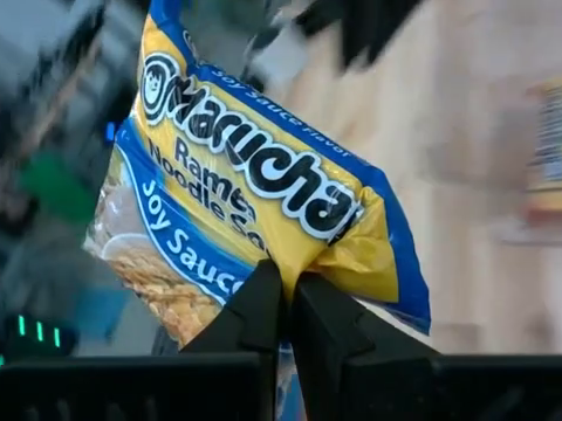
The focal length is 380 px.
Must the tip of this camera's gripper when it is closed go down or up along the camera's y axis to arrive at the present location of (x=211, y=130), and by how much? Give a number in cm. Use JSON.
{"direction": "up", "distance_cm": 4.4}

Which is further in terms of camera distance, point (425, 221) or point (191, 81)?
point (425, 221)

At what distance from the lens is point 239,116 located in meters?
0.110

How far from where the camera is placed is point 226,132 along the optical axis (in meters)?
0.109

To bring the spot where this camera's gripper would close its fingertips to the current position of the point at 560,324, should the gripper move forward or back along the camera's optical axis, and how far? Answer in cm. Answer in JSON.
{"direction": "forward", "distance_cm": 17.2}

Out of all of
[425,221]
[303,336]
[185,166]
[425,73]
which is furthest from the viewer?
[425,73]

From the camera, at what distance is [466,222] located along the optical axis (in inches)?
14.38

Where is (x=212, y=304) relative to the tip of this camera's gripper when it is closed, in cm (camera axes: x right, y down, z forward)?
(-2.1, 0.8, 0.2)

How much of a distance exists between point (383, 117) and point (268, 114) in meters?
0.432

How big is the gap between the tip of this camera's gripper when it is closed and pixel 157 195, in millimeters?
49

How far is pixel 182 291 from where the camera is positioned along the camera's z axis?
0.116m

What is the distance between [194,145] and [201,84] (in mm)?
20

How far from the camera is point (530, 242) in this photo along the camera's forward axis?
32.3 centimetres

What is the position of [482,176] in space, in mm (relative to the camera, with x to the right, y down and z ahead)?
(193, -33, 380)

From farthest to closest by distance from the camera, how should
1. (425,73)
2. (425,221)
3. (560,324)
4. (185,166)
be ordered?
(425,73) > (425,221) > (560,324) > (185,166)

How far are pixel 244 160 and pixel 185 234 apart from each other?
0.099ft

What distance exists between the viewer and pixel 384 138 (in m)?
0.487

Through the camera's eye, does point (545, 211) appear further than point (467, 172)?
No

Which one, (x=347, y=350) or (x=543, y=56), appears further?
(x=543, y=56)

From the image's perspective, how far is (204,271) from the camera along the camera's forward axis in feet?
0.368

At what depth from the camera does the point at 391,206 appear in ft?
0.323

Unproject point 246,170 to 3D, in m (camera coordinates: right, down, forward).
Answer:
(-0.010, -0.011, 0.105)

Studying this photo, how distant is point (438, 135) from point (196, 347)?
0.438m

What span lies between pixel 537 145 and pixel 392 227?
1.116 ft

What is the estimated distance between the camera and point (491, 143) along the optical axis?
1.292 ft

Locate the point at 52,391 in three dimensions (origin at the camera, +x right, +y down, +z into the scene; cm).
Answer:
(-2.2, 1.7, 3.4)
